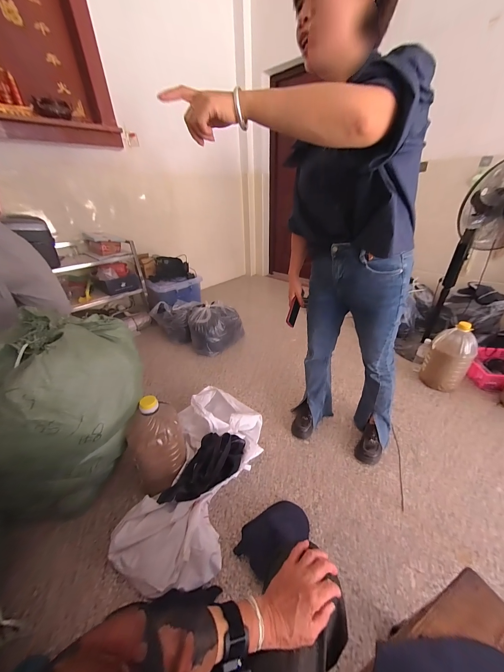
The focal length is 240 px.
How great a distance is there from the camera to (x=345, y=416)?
1.257 m

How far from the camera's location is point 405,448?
1.094 meters

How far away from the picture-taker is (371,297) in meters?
0.766

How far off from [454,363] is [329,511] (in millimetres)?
1011

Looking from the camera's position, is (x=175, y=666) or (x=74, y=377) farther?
(x=74, y=377)

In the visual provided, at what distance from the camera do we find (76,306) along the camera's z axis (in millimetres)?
1537

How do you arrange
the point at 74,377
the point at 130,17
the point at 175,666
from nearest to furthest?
the point at 175,666, the point at 74,377, the point at 130,17

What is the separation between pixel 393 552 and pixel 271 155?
2945mm

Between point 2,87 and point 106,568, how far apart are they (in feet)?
7.289

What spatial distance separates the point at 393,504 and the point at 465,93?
7.701 ft

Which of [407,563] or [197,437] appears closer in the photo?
[407,563]

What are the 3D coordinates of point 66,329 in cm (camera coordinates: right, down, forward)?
(-54.9, -1.8, 71.9)

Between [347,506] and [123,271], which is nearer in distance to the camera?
[347,506]

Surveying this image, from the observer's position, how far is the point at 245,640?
1.098ft

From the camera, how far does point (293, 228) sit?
871 mm

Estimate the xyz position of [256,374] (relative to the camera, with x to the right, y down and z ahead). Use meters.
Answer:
(0.028, 0.246, 1.560)

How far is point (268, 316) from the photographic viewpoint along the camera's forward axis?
2.259 m

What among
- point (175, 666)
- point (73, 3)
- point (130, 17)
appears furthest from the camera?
point (130, 17)

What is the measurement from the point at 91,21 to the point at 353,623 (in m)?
2.820

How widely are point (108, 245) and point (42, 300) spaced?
0.639 metres

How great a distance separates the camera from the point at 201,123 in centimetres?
44.2

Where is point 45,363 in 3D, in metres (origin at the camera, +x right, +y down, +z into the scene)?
(-0.545, 0.073, 0.639)

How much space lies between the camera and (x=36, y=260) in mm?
1056
